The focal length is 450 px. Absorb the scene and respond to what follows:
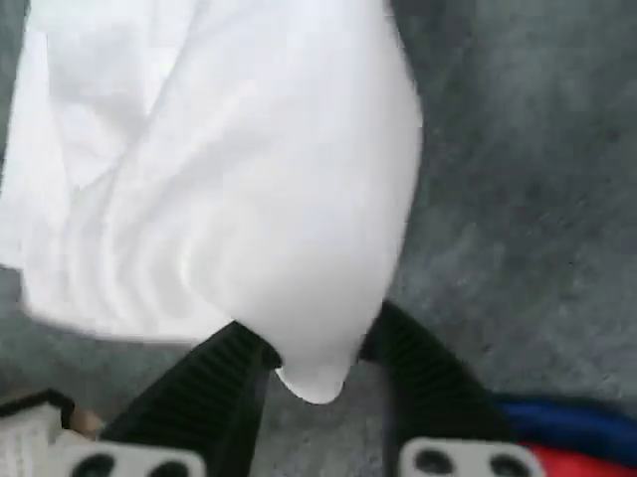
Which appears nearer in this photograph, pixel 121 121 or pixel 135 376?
pixel 121 121

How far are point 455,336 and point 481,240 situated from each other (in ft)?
0.191

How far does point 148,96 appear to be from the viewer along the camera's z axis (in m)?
0.200

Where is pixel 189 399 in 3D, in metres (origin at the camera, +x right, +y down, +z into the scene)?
(-0.028, 0.032, 0.090)

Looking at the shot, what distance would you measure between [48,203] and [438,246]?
193 mm

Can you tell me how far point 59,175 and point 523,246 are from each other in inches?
9.11

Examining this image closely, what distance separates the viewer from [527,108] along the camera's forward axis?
8.34 inches

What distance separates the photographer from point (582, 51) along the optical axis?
0.204 metres

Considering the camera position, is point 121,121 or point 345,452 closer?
point 121,121

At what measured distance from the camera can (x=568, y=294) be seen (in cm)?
24.7

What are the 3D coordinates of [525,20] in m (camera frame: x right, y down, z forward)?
(0.087, -0.097, 0.199)

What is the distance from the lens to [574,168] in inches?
8.75

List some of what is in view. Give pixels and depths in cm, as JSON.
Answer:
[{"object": "blue shirt", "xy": [567, 422], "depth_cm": 26.0}]

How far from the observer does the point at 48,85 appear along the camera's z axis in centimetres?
19.7

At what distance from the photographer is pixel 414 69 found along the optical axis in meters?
0.203

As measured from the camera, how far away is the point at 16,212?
0.707 feet

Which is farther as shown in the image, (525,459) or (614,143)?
(614,143)

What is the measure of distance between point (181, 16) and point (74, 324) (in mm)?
163
